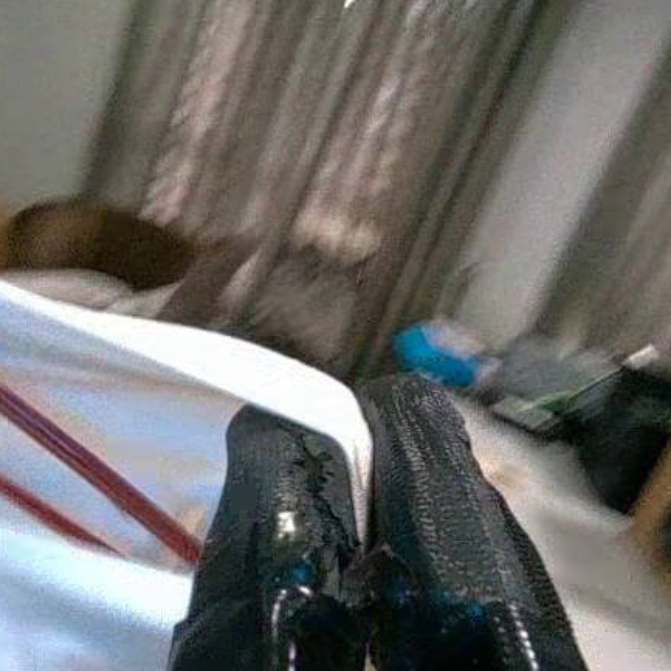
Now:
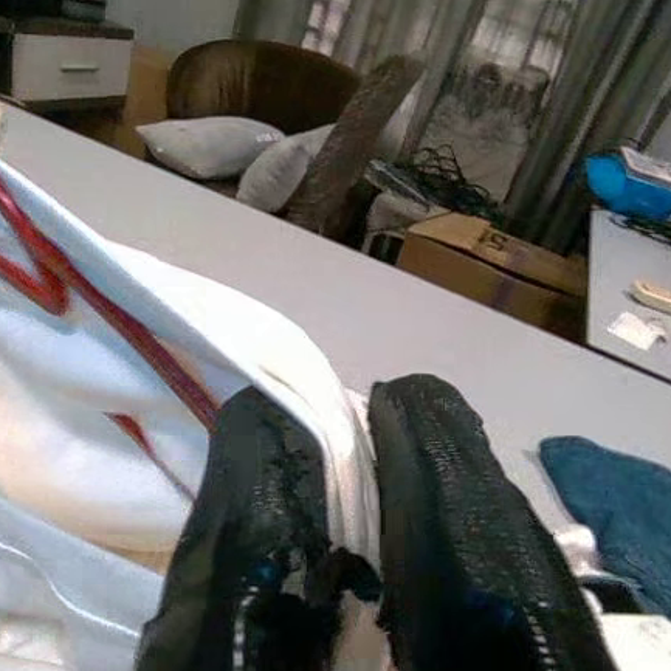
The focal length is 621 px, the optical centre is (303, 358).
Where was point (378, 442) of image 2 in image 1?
on the gripper
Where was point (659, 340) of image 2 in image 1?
hidden
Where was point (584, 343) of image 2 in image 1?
hidden
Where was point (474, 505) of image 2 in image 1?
on the gripper
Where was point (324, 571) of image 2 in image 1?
on the gripper
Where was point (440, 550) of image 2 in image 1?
on the gripper
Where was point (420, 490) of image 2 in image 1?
on the gripper
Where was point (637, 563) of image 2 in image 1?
out of view
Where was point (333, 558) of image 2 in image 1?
on the gripper
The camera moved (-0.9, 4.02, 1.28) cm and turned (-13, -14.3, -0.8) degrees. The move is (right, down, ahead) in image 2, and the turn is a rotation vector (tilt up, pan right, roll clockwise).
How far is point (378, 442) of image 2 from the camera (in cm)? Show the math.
Match in image 1: it moves with the camera, so can't triangulate
Depth ≈ 7.9 cm
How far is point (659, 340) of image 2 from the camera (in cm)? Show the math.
Match in image 1: hidden, so can't triangulate
Depth ≈ 77.6 cm
